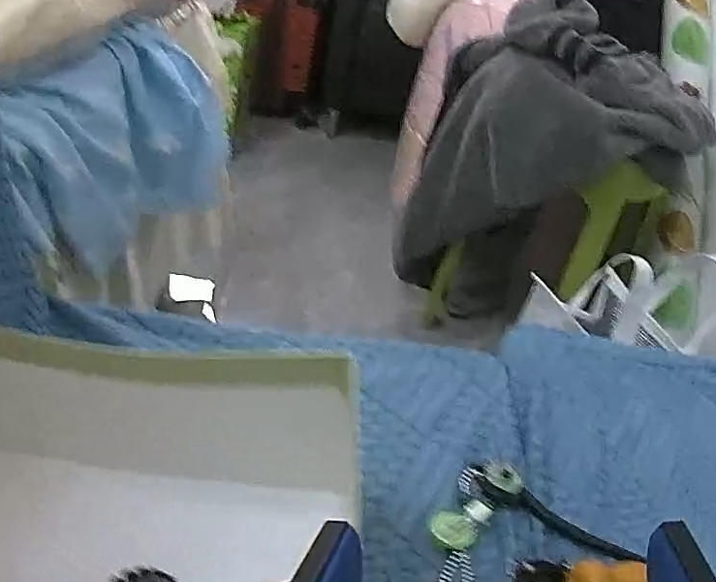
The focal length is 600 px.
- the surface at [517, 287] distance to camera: 108.8 cm
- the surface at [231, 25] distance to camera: 131.2 cm
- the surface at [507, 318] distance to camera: 109.8 cm
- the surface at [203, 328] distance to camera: 42.2 cm
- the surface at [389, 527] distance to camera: 31.0 cm
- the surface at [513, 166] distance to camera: 78.9 cm
